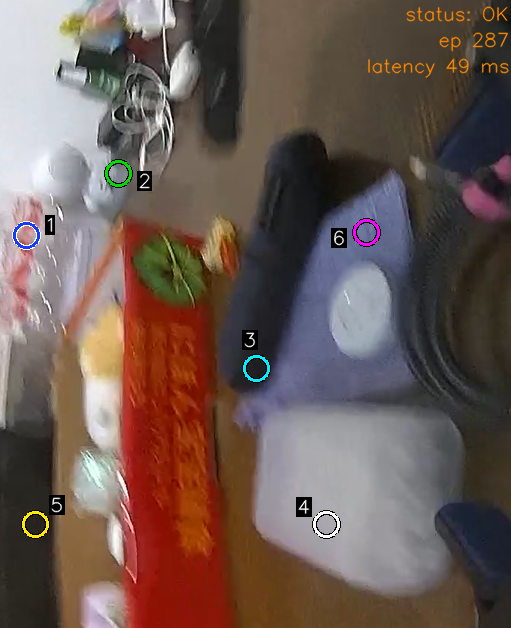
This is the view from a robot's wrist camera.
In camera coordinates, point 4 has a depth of 19.8 cm.
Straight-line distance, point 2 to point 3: 56.7 cm.
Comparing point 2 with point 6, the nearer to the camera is point 6.
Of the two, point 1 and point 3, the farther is point 1.
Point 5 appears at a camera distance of 55.0 cm.
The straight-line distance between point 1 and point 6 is 56.5 cm.
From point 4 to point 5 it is 46.5 cm.
